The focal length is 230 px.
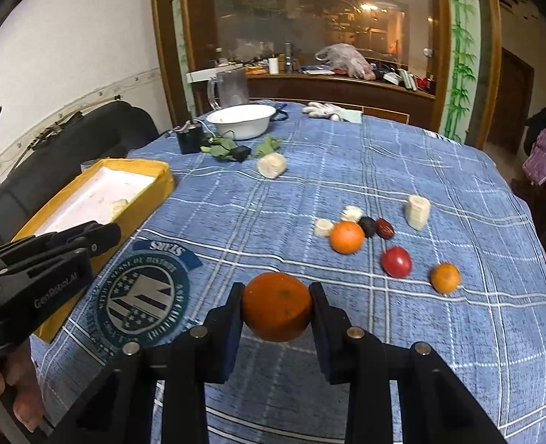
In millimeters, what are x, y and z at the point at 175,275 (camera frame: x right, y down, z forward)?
(-94, 51, 202)

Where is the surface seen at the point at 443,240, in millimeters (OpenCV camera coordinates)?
(199, 19, 212)

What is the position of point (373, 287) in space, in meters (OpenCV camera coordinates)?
(0.088, 0.057, 0.180)

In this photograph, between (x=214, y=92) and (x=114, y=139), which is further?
(x=114, y=139)

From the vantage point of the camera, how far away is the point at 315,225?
242mm

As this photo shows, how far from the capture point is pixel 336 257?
8.25 inches

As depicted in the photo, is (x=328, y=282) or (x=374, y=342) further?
(x=328, y=282)

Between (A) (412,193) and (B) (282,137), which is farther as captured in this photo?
(B) (282,137)

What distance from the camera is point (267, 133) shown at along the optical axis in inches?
17.66

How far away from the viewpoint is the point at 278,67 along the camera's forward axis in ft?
2.66

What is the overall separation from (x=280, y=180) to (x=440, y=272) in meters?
0.23

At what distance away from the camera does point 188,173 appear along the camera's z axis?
1.139ft

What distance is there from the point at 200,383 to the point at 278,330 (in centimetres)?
4.6

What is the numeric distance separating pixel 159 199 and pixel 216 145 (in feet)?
0.59

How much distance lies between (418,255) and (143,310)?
27.2 centimetres

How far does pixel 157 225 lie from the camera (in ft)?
0.84

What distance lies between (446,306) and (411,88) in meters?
0.80

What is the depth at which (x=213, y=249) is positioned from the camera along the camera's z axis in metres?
0.23

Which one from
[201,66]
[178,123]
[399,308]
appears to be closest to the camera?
[399,308]

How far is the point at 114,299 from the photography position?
7.02 inches

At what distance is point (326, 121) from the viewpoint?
0.47m

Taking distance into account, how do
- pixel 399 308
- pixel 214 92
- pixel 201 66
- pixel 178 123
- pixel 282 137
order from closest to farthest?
pixel 399 308, pixel 282 137, pixel 214 92, pixel 201 66, pixel 178 123

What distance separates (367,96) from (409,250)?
732 millimetres
